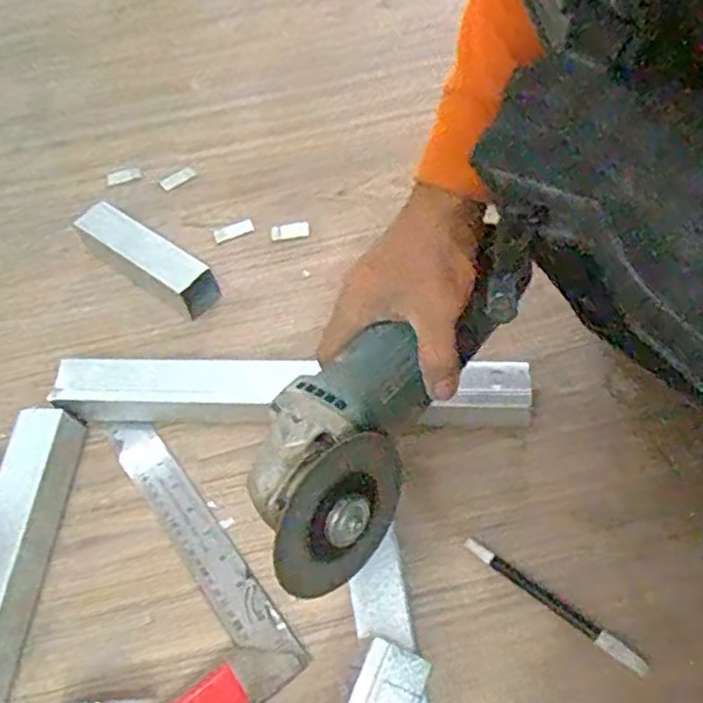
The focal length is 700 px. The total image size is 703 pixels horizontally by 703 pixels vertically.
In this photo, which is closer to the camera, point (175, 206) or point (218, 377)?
point (218, 377)

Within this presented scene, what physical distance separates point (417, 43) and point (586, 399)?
457 mm

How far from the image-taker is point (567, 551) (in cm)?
48.9

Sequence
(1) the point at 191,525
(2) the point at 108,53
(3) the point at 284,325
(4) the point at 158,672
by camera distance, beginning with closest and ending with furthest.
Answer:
(4) the point at 158,672 → (1) the point at 191,525 → (3) the point at 284,325 → (2) the point at 108,53

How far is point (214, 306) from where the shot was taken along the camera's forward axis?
0.651 meters

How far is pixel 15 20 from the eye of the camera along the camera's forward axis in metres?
0.969

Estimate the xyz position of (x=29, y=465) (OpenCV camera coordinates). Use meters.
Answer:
(-0.242, 0.087, 0.544)

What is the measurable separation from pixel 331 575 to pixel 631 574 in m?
0.234

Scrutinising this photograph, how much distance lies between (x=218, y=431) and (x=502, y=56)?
34.8 cm

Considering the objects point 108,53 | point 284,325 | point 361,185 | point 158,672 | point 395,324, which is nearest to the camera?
point 395,324

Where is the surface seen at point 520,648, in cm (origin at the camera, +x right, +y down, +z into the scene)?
(11.3, 20.0, 45.7)

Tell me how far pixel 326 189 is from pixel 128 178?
202mm

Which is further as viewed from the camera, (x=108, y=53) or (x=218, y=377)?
(x=108, y=53)

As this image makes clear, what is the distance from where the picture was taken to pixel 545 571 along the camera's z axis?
48.3 cm

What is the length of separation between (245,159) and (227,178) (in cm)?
3.1

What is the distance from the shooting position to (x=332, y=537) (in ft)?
1.184

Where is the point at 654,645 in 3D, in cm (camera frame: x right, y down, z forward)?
(20.0, 19.4, 44.3)

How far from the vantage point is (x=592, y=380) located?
557 millimetres

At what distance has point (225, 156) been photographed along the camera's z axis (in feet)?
2.458

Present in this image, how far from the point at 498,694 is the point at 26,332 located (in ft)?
1.657

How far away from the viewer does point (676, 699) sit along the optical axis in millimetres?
422

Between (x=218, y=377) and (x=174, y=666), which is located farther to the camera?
(x=218, y=377)

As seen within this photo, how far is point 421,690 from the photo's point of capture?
15.24 inches
